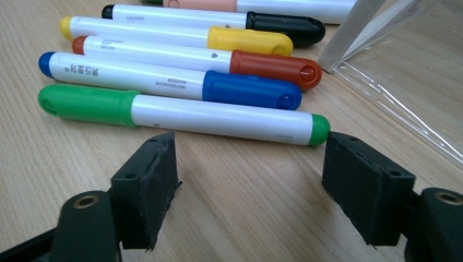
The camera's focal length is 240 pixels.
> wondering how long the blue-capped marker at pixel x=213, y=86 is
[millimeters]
About 134 millimeters.
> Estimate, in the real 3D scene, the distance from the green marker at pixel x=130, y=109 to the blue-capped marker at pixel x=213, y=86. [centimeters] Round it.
About 4 centimeters.
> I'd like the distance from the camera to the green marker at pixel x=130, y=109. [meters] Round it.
About 0.11 meters.
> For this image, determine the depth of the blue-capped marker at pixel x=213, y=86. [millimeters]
About 114 millimeters.
